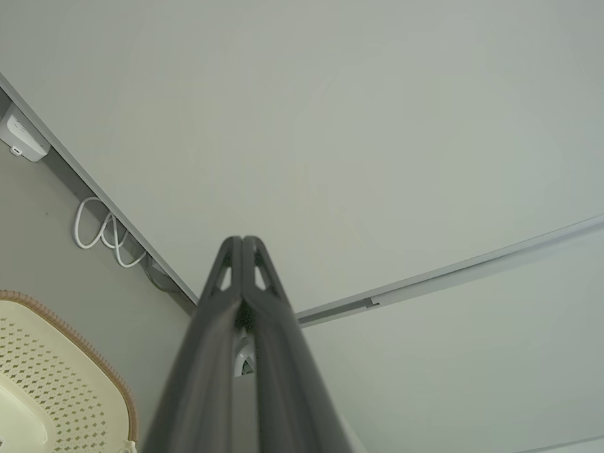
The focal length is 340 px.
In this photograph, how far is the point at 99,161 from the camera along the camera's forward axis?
61.7cm

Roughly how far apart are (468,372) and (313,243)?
0.735 meters

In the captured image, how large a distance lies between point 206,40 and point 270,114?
16.2cm

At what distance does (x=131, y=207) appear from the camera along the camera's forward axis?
68.6cm

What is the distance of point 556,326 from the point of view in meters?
1.015

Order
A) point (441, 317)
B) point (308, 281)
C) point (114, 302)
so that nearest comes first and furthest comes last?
1. point (114, 302)
2. point (308, 281)
3. point (441, 317)

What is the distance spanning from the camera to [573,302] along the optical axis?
959 mm

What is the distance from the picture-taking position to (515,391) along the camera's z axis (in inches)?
47.40

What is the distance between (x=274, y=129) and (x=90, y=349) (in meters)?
0.469

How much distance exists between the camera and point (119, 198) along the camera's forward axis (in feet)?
2.201

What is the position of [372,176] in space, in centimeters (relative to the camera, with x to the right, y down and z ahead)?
(13.9, -10.1, 70.1)

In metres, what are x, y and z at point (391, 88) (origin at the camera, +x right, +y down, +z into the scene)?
(0.154, -0.240, 0.604)

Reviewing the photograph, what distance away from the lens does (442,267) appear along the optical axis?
86.5 centimetres

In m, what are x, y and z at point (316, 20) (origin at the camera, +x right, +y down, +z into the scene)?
(0.022, -0.327, 0.527)

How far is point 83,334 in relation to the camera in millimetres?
577

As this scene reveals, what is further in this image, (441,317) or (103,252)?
(441,317)

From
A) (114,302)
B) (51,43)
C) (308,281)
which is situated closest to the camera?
(51,43)

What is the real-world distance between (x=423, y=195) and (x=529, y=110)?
0.766 feet

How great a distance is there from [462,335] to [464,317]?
7.8 cm

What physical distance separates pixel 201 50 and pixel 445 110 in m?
0.443

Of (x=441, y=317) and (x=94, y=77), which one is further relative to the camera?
(x=441, y=317)

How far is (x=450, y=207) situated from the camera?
2.500 ft

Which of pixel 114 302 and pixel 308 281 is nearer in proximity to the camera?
pixel 114 302
